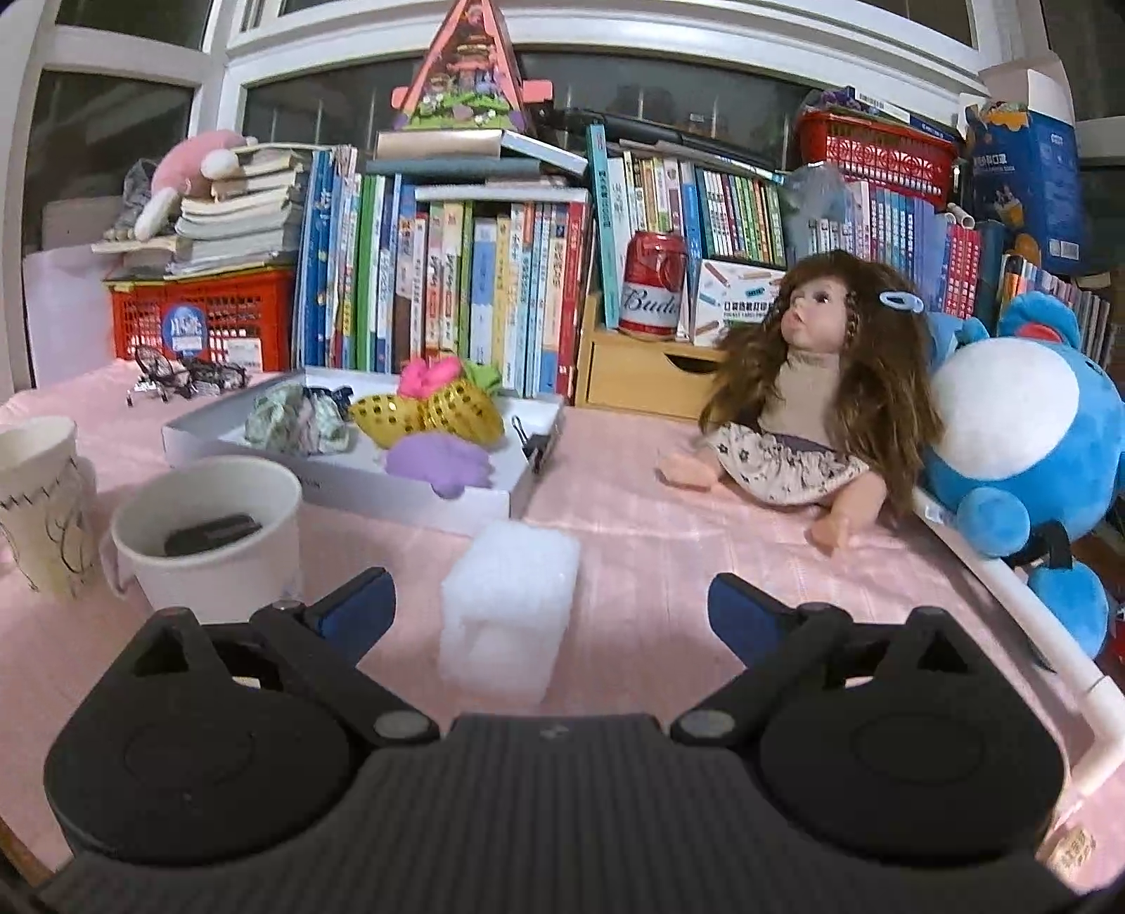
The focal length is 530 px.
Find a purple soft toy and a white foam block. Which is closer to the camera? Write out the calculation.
Purple soft toy: at (439, 460), depth ≈ 33.6 cm
White foam block: at (507, 607), depth ≈ 18.2 cm
Compare the depths: 18.2 < 33.6
Closer: white foam block
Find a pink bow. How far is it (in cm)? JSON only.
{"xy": [429, 373], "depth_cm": 41.3}
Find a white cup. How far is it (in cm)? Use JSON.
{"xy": [211, 530], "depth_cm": 16.8}
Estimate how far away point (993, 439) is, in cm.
26.0
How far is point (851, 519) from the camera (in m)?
0.319
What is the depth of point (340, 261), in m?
0.564
